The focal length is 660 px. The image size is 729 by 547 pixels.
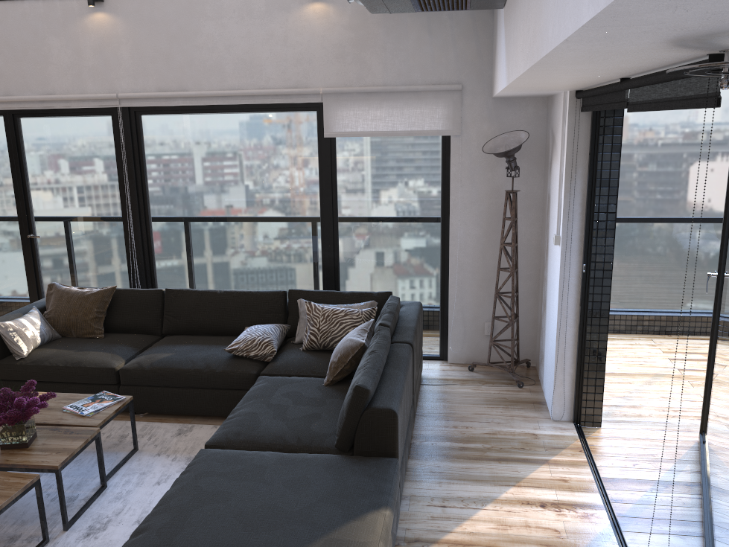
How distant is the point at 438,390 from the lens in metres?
4.77

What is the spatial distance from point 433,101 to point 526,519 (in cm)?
299

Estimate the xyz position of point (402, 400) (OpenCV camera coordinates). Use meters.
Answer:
(0.19, 0.64, 3.33)

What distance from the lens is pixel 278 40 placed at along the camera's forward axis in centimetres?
494

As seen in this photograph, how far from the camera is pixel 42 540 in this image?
306 centimetres

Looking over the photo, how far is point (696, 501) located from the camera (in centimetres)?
338

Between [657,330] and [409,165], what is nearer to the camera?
[409,165]

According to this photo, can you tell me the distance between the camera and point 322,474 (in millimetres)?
2930

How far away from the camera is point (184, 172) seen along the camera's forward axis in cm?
536

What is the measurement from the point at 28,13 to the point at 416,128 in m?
3.14

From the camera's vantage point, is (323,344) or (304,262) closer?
(323,344)

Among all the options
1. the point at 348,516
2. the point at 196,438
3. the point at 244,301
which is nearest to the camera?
the point at 348,516

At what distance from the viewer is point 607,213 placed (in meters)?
3.92

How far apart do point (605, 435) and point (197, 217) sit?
349 centimetres

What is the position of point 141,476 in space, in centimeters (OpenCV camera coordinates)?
(-124, 113, 365)

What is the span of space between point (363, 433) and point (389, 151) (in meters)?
2.59

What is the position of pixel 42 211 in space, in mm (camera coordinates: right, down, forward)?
(-2734, -524, 5614)

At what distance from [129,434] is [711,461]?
10.9 feet

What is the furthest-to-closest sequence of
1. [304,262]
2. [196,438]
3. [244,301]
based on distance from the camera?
1. [304,262]
2. [244,301]
3. [196,438]

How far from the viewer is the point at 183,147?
17.4ft

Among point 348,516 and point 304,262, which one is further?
point 304,262

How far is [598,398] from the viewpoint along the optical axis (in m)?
4.18

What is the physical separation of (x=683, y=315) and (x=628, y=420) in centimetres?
211
